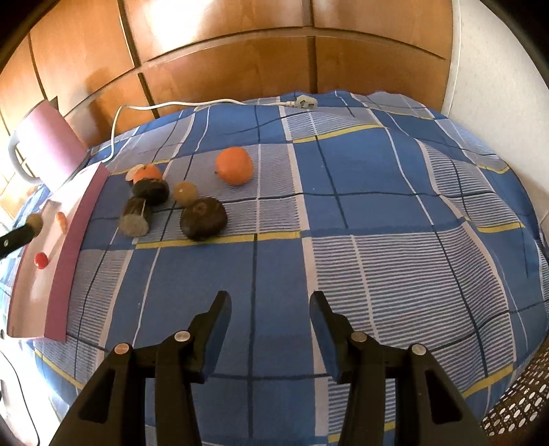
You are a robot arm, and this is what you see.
(1) Who is nearer to the camera, the point at (x=336, y=219) or the point at (x=331, y=181)?
Solution: The point at (x=336, y=219), I think.
(2) How far off is the point at (x=229, y=106) from whoever took this picture? A rough figure will do.
Solution: About 313 millimetres.
(3) Which has the larger distance to the camera, the point at (x=294, y=84) or the point at (x=311, y=267)?
Solution: I think the point at (x=294, y=84).
